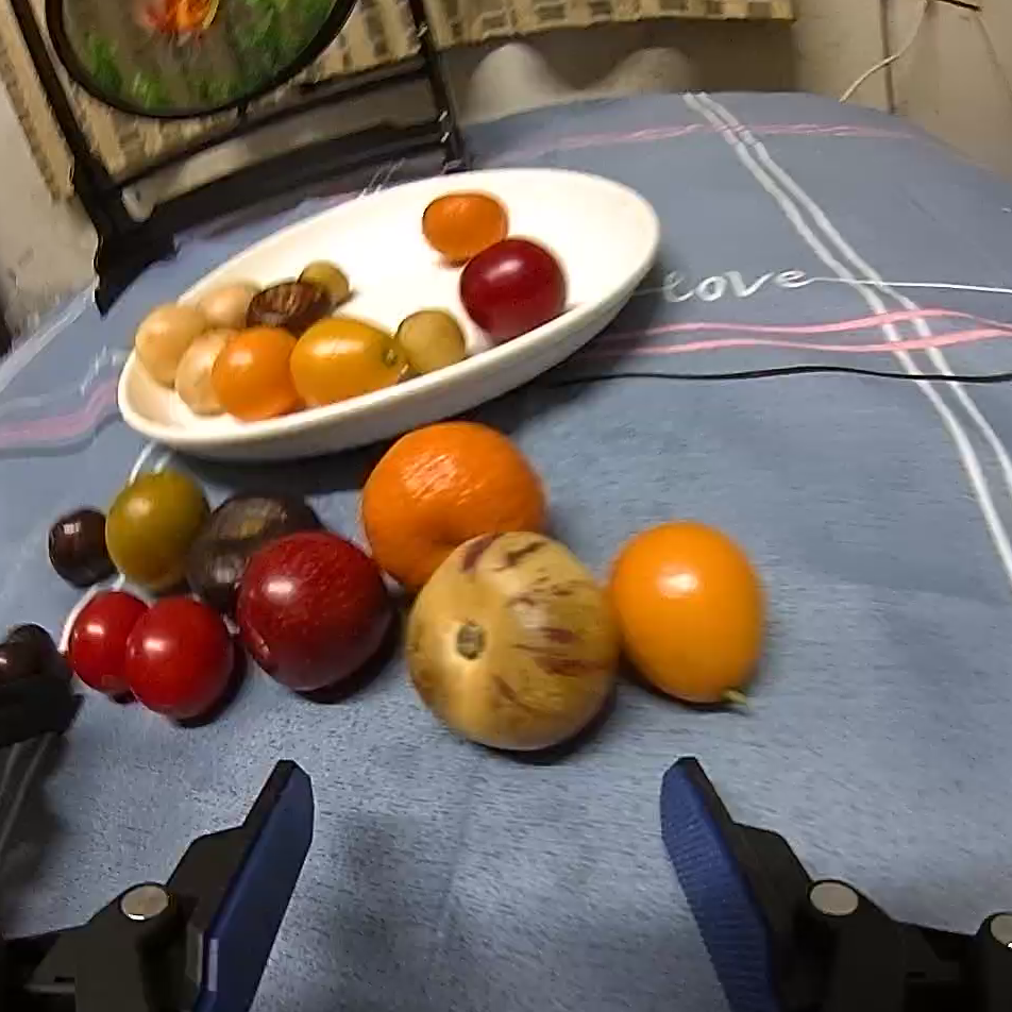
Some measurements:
**Question:** Which way, left or right, would the orange tomato at [687, 609] travel in the picture if someone kicked it straight at the tan striped melon?
**Answer:** left

**Question:** Suppose a half-photo thumbnail must exclude the red plum. Which half, right or left, should it show?
**Answer:** right

**Question:** If I want to set a napkin beside the orange tomato at [687, 609] on the side facing the tan striped melon, which side of the orange tomato at [687, 609] is that in the image, left or right?
**Answer:** left

